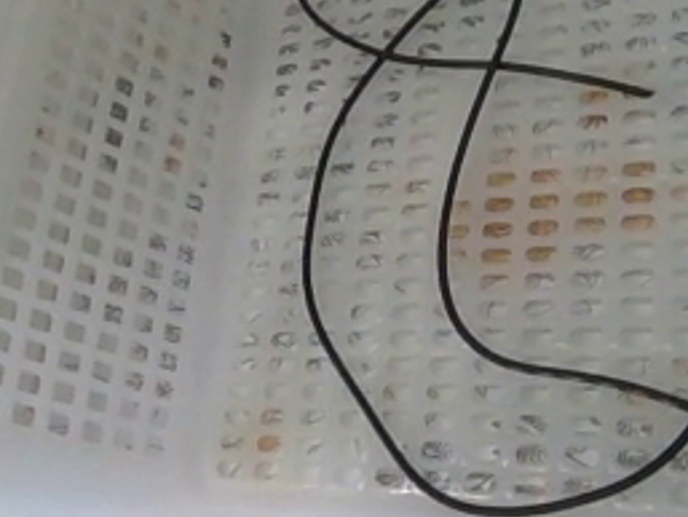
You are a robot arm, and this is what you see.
**Question:** Judging from the image, how far is pixel (563, 459) from pixel (277, 180)? (in m) Tell me briefly.
**Answer:** About 0.157 meters apart.

**Question:** Let me check the distance from pixel (686, 480) to pixel (191, 387). (in m) Tell me briefly.
**Answer:** ~0.177 meters

**Question:** Pixel (78, 25) is how far from the camera? (in m) Tell me briefly.
**Answer:** Close to 0.373 meters.

